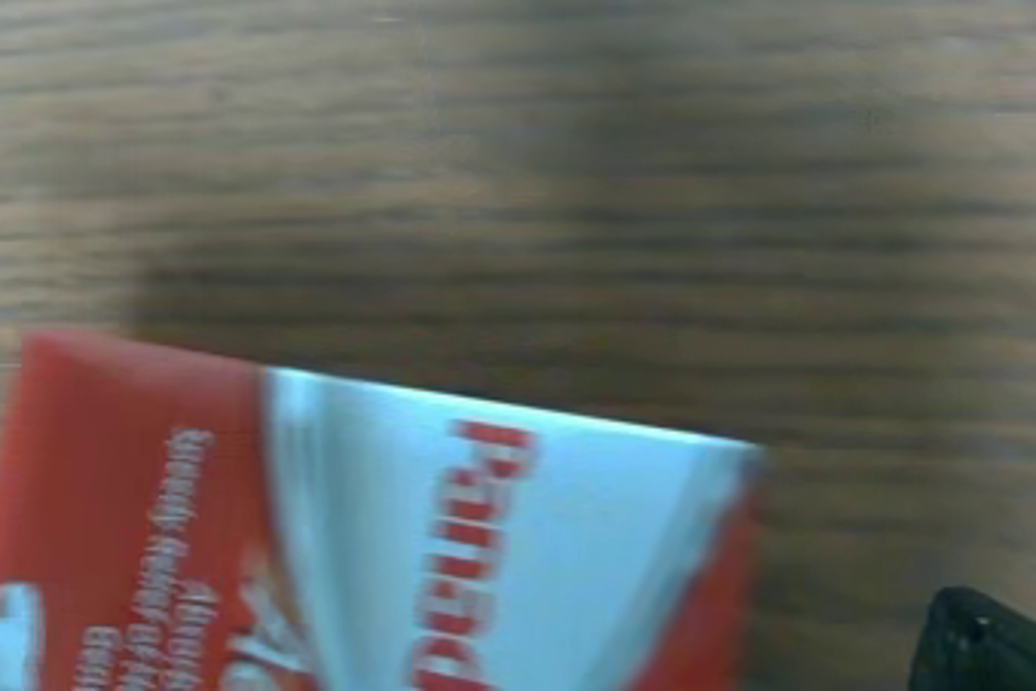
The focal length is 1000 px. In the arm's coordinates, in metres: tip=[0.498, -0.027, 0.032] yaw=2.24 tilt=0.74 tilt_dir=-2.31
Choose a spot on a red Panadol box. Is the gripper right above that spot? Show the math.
Red Panadol box: at (356, 600)
Going straight down, the gripper lands at: (423, 638)
Offset right in the image ≈ -0.008 m
Offset up in the image ≈ 0.003 m
Image right, in the arm's axes = (cos(yaw), sin(yaw)) = (cos(2.24), sin(2.24)) = (-0.620, 0.784)
Image up, in the arm's axes = (-sin(yaw), cos(yaw)) = (-0.784, -0.620)
Move = offset right × image right + offset up × image up = -0.008 × (-0.620, 0.784) + 0.003 × (-0.784, -0.620) = (0.003, -0.008) m
Target = tip + move = (0.498, -0.027) + (0.003, -0.008) = (0.501, -0.035) m
Length of the move = √(0.003² + (-0.008)²) = 0.009 m
Lined up (within 0.02 m)? 0.009 < 0.02, so yes
